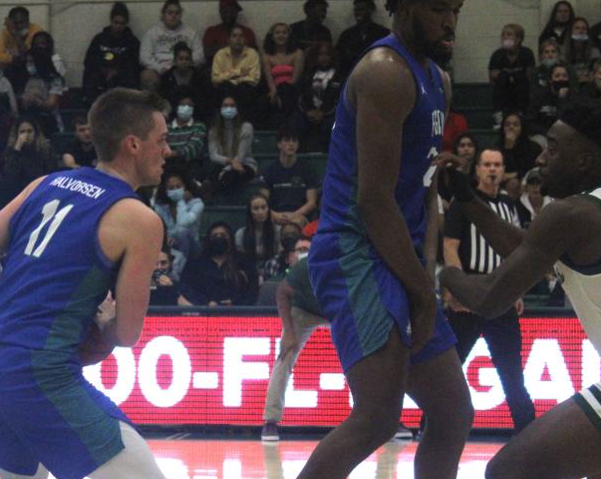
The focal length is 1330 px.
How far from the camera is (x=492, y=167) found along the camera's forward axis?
6.72m

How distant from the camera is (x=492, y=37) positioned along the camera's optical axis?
14.8 metres

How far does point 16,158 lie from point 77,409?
30.2 ft

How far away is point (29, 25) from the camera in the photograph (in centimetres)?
1472

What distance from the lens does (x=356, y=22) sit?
14.3 meters

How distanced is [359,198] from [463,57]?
11.4 metres

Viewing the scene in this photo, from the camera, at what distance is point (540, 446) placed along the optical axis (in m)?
3.59

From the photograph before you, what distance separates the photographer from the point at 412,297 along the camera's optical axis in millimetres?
3822

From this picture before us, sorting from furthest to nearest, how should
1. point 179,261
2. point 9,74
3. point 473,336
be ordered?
point 9,74 > point 179,261 > point 473,336

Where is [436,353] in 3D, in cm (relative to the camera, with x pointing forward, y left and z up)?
(395, -40, -34)

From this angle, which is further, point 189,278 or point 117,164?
point 189,278

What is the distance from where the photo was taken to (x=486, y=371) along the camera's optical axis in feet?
30.7

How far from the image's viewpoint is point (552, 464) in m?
3.58

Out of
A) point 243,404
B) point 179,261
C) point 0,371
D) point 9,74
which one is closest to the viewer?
point 0,371

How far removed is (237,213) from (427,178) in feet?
27.8

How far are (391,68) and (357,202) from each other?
0.39m

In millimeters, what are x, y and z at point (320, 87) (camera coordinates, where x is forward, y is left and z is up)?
(13245, -197, 1509)

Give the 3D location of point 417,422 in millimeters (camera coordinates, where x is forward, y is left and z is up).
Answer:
(9313, -820, -1286)

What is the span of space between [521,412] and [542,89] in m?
6.99

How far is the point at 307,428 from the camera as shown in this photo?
9503mm

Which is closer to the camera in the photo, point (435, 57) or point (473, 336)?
point (435, 57)

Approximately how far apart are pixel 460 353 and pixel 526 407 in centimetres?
64

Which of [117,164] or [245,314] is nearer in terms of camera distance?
[117,164]
